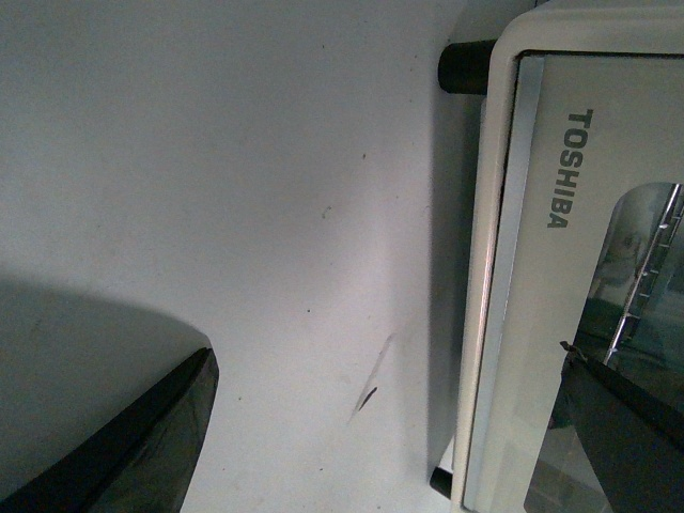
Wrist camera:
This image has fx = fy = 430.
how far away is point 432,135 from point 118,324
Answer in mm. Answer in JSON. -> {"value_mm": 122}
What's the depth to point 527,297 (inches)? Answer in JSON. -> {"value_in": 6.2}
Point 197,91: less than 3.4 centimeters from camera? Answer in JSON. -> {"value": false}
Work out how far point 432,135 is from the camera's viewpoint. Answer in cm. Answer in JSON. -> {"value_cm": 15.6}
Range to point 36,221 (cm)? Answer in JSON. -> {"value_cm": 6.2}
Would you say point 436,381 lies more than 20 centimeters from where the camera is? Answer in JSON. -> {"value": true}
